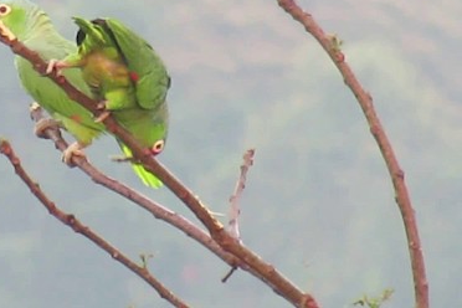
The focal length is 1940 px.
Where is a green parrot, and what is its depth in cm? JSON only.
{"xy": [123, 82], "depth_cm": 278.2}
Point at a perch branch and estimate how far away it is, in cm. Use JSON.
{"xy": [137, 195], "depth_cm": 240.7}
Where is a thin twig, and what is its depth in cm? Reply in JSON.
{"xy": [236, 205], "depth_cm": 265.1}
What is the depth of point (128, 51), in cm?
273.2
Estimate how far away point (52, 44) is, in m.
3.32
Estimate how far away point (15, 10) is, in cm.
332.0
